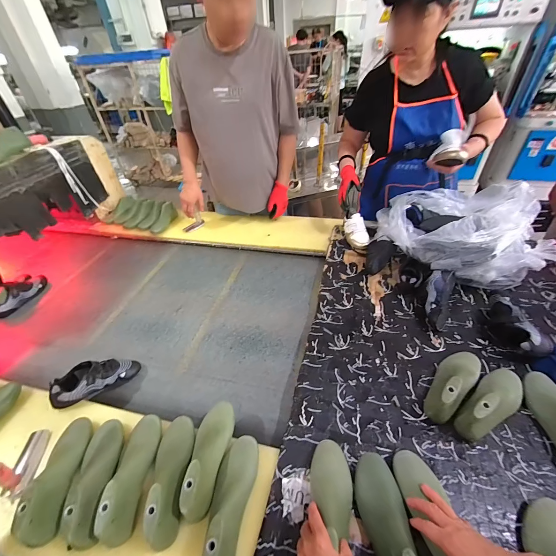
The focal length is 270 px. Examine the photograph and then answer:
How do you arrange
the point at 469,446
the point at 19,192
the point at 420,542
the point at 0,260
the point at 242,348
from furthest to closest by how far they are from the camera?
the point at 0,260 > the point at 19,192 > the point at 242,348 > the point at 469,446 > the point at 420,542

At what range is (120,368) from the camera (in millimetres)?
748

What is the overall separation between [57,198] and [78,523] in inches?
47.73

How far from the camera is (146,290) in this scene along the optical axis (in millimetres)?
1042

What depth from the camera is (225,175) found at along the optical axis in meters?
1.203

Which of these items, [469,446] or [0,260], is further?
[0,260]

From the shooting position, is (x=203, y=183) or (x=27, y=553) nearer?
(x=27, y=553)

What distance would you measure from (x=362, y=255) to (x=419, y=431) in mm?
624

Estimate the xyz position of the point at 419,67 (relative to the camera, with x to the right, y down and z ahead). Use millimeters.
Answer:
(487, -725, 923)

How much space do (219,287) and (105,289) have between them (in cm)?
47.7

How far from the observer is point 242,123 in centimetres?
106.5

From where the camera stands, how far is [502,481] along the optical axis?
0.510 meters

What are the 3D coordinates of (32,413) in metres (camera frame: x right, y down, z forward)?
(-0.604, 0.333, 0.657)

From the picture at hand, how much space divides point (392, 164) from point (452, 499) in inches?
42.26

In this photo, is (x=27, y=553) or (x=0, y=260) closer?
(x=27, y=553)

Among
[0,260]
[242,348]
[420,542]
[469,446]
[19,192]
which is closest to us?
[420,542]

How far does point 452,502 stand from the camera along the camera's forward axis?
0.487 metres

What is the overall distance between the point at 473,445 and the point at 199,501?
0.553 m

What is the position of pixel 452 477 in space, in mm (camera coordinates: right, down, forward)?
(338, 388, 519)

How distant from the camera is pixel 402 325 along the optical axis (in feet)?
2.569

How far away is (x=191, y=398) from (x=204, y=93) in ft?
3.485

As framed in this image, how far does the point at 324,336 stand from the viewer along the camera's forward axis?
0.772 metres

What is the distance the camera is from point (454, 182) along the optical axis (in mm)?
1114
